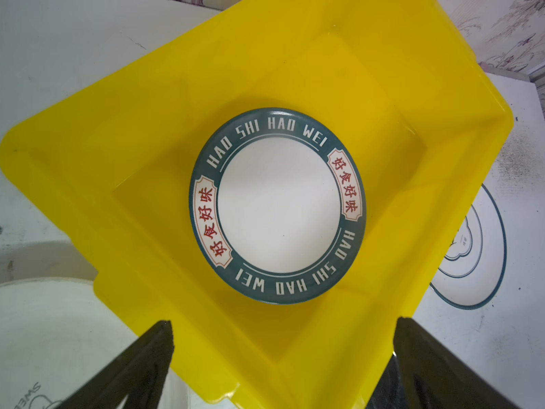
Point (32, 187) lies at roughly 11.9 centimetres from the camera.
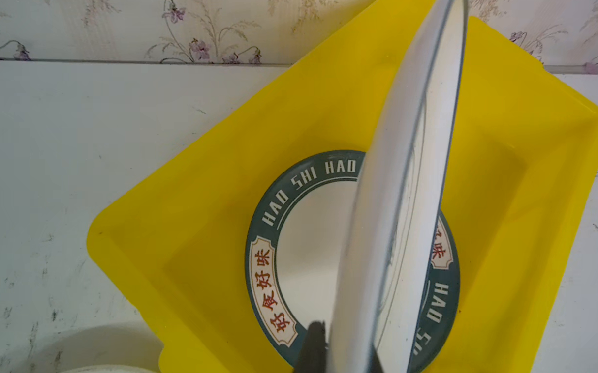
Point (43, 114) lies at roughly 33.6 centimetres from the camera.
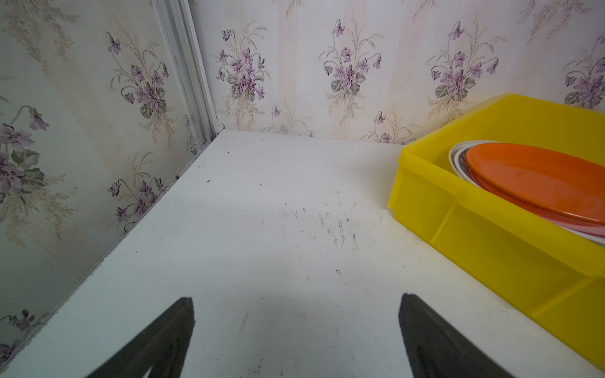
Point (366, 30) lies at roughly 40.5 centimetres from the camera.
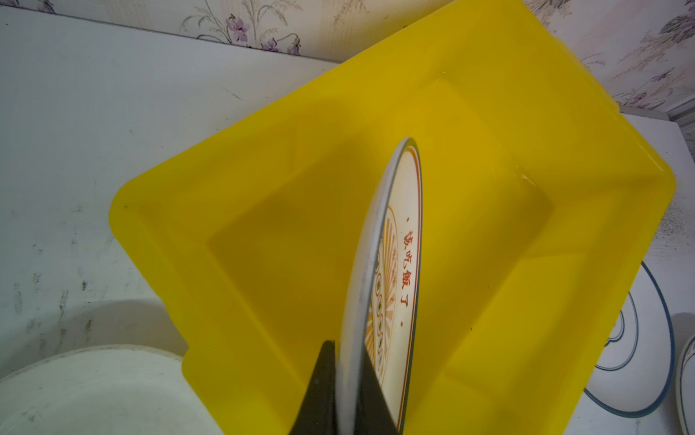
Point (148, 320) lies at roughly 18.6 centimetres from the camera.
